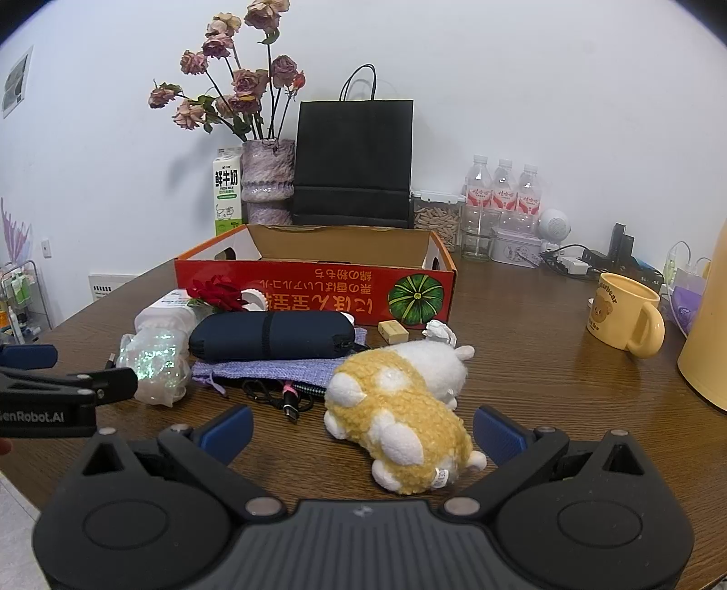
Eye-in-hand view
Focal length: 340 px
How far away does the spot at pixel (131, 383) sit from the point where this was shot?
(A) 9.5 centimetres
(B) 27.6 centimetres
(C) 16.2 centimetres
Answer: (C)
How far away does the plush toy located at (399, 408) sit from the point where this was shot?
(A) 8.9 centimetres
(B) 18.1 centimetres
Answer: (B)
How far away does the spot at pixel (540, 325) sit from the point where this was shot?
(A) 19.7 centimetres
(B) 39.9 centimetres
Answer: (B)
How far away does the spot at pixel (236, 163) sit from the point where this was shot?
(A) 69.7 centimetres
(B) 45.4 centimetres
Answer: (A)
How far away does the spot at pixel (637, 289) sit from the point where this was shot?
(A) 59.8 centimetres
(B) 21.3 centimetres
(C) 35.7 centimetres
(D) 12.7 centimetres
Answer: (C)
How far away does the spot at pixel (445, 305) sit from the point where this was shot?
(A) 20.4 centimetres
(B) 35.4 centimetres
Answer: (B)
